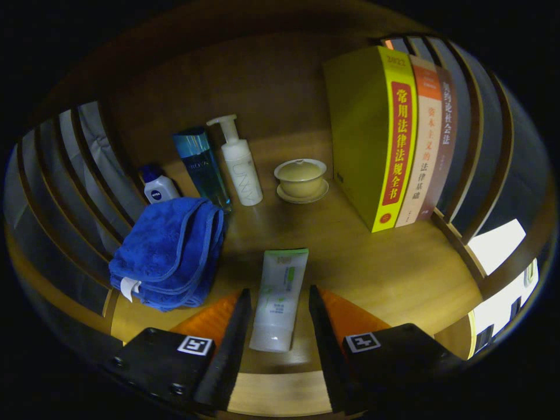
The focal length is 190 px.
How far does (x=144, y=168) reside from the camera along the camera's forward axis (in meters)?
0.285

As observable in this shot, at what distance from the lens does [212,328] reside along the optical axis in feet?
0.270

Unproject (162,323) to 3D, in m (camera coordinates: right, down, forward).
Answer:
(-0.181, 0.199, 0.190)

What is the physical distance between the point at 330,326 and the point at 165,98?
1.291 ft

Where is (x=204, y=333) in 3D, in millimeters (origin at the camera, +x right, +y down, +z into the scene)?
(-42, 79, 76)

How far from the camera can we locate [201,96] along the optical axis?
230 mm

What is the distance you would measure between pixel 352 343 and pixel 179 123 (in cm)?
37.6

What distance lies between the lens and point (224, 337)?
0.074m

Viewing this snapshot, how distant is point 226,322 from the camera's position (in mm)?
90

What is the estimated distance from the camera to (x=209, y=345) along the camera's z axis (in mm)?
61

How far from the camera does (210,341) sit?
65mm

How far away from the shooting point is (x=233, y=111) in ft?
0.856
